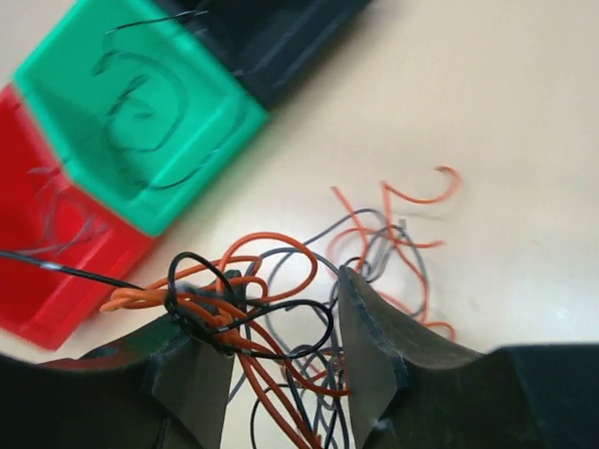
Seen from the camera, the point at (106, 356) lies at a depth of 2.8 in.
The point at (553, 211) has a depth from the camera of 8.4 in.
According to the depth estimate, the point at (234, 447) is 9.8 in from the camera.
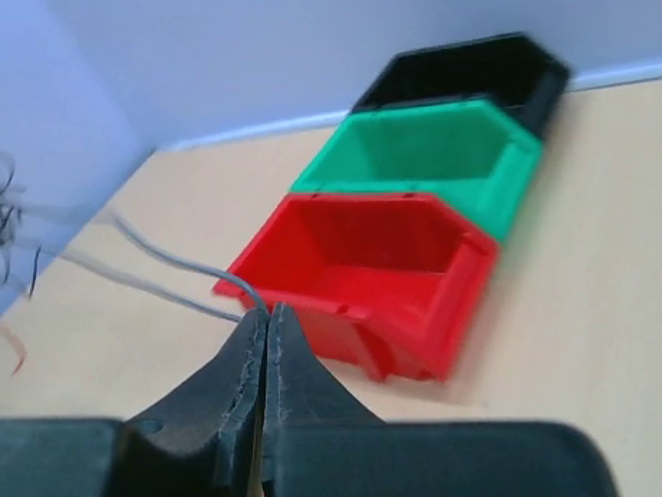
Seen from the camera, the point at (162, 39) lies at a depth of 31.5 in.
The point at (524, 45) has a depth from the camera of 21.6 in.
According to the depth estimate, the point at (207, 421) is 3.0 in from the camera.
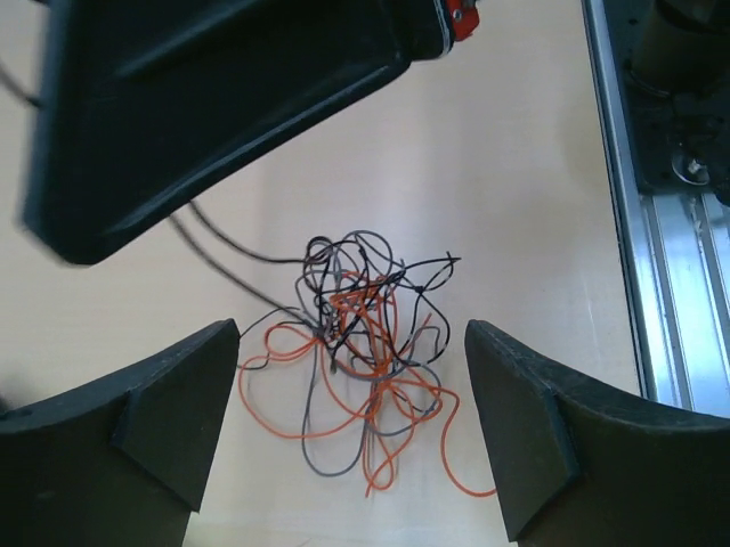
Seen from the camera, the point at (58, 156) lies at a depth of 3.1 in.
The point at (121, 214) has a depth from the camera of 3.3 in.
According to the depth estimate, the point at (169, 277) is 14.6 in from the camera.
